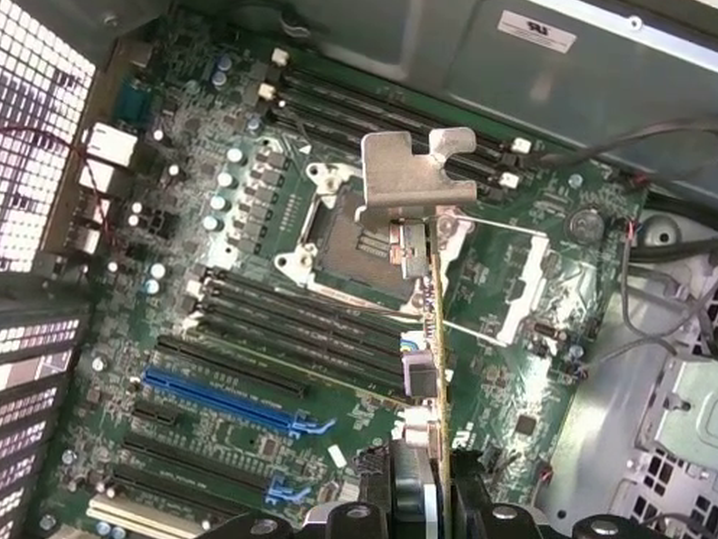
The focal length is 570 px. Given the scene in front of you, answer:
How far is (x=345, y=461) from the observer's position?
1.094ft

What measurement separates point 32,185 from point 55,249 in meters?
0.04

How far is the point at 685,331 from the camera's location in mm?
338

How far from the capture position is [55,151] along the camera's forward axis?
11.47 inches

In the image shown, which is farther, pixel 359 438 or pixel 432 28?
pixel 359 438

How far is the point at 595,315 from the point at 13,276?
315 mm

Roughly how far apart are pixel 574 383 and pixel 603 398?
0.109 feet

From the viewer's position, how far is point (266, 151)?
1.103 ft

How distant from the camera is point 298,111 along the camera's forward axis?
1.099 feet

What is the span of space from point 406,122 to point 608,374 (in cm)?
19.9

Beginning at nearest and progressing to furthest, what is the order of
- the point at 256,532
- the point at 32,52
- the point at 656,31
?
the point at 256,532 < the point at 656,31 < the point at 32,52

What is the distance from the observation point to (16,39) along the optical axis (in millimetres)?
243

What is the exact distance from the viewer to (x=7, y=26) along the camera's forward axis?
0.24 metres

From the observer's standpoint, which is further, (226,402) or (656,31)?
(226,402)

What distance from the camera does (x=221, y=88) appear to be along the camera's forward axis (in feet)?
1.11

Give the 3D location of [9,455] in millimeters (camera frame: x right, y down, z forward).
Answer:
(-182, 97, 298)

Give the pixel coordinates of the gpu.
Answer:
(416, 182)

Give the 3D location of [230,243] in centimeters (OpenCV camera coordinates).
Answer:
(-7.4, -1.5, 33.4)
